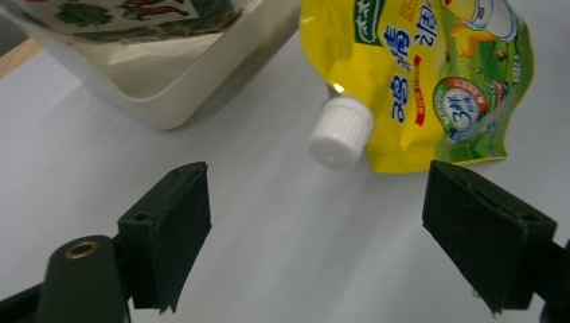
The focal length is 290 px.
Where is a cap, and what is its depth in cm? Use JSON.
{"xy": [342, 132], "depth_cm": 10.1}
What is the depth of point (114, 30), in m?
0.209
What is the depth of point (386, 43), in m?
0.137
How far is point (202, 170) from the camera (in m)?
0.091
